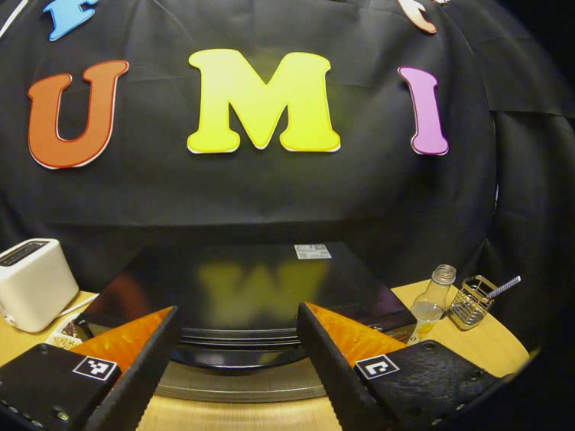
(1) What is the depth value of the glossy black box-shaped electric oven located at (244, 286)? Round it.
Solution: I'd say 23 cm.
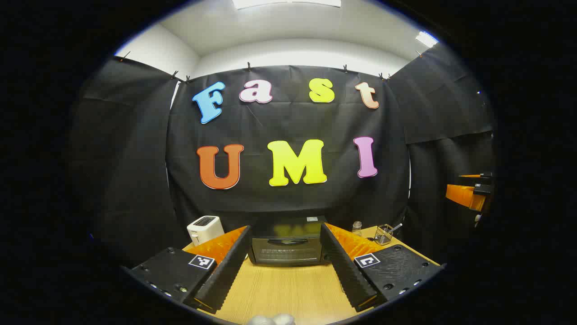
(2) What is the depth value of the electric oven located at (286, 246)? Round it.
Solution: I'd say 42 cm.
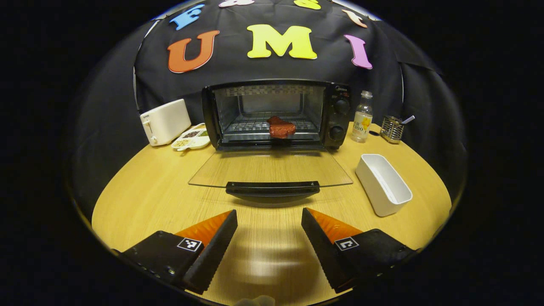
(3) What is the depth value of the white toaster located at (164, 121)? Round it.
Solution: I'd say 36 cm.
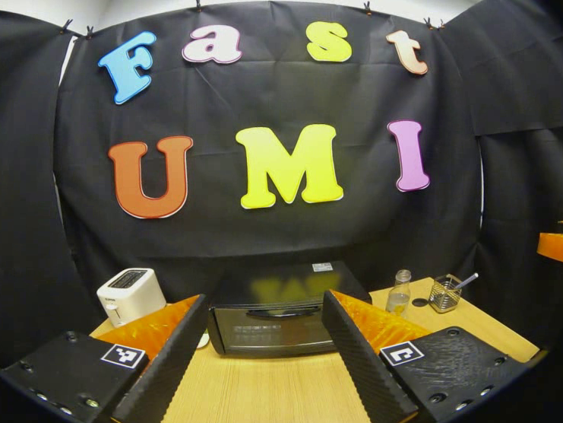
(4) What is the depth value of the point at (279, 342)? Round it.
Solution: I'd say 44 cm.
